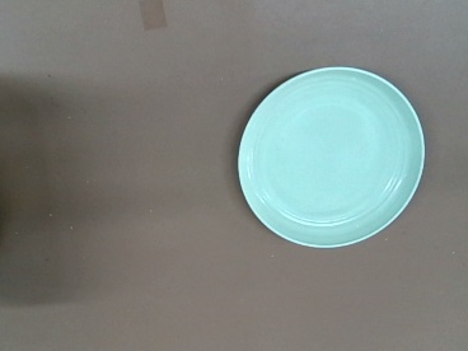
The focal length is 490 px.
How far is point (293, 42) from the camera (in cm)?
51.1
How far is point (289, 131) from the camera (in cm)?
53.1
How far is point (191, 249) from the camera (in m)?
0.58
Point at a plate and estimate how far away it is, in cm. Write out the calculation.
Location: (332, 146)
Opposite edges: (264, 223), (397, 90)
Size in pixels = sqrt((397 - 264)**2 + (223 - 90)**2) = 188 px
Real size ~ 20.0 cm
Depth = focal length * real size / size in pixels = 490 * 20.0 / 188 = 52.1 cm
